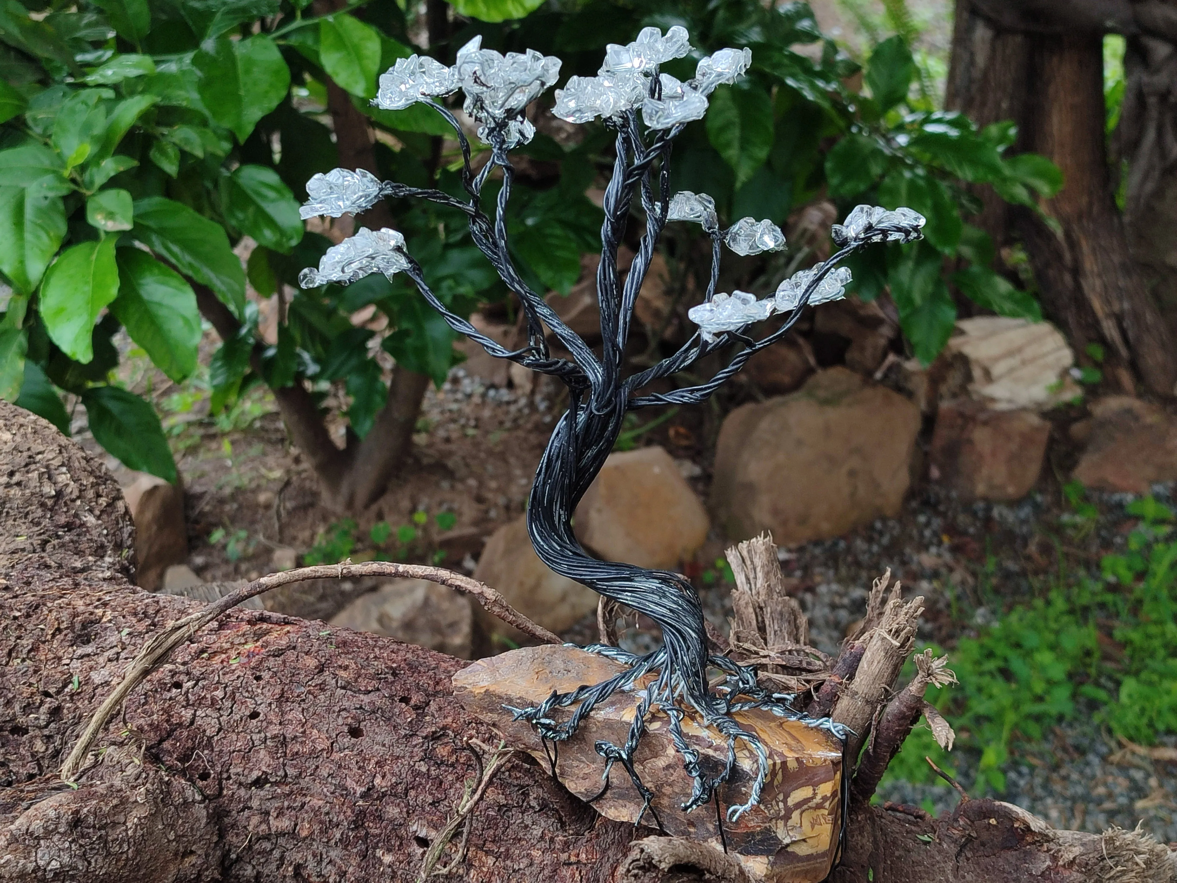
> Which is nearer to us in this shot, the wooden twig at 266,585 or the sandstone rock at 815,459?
That would be the wooden twig.
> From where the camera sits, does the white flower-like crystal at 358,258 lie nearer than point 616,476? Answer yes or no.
yes
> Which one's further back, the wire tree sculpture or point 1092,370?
Point 1092,370, by depth.
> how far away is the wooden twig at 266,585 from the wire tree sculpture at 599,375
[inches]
They're about 6.1 inches apart.
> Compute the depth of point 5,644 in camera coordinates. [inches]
Around 21.5 inches.
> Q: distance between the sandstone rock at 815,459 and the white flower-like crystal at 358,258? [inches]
Approximately 31.0 inches.
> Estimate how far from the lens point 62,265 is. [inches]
Roughly 22.6 inches.
